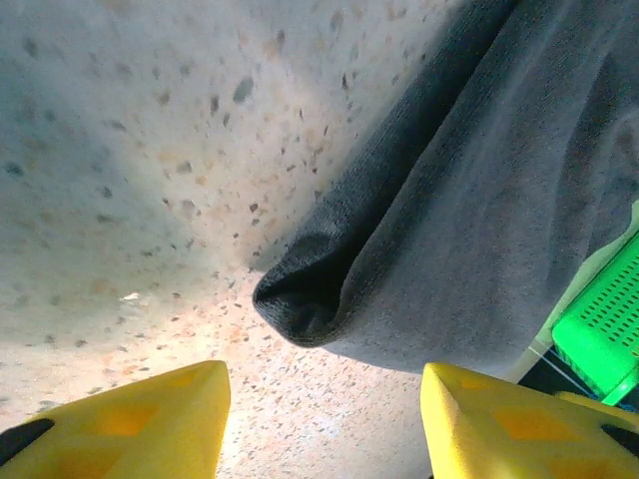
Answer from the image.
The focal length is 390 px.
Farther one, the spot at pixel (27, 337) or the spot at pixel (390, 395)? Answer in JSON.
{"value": "spot at pixel (390, 395)"}
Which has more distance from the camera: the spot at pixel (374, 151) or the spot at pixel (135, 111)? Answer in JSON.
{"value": "spot at pixel (374, 151)"}
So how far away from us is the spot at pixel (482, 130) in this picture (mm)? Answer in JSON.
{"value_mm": 111}
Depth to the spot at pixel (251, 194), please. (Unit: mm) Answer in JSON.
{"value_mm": 94}
